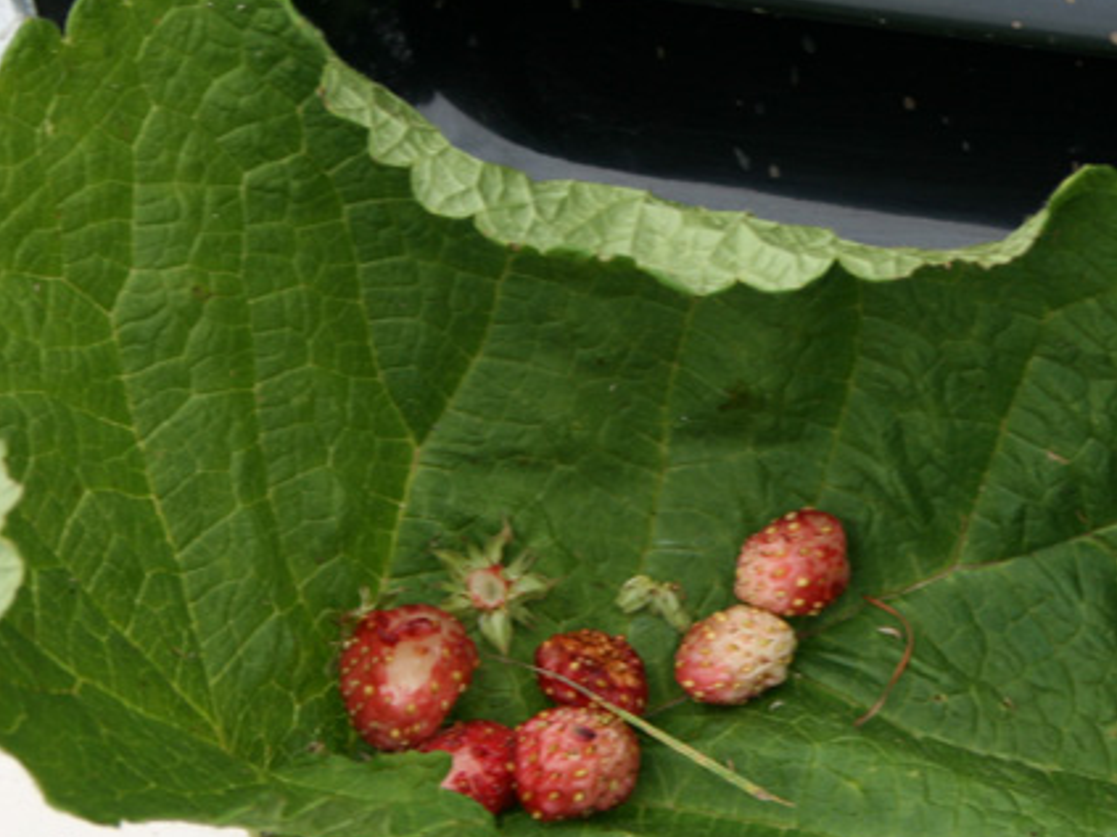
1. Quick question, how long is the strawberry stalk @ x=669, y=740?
3.0 cm.
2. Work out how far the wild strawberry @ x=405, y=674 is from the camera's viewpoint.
29.2 cm or so.
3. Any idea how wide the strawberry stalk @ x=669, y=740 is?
Around 0.1 cm across.
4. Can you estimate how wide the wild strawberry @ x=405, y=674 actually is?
Something like 1.2 cm.
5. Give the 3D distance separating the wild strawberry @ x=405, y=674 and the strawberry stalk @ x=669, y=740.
I get 2.7 cm.
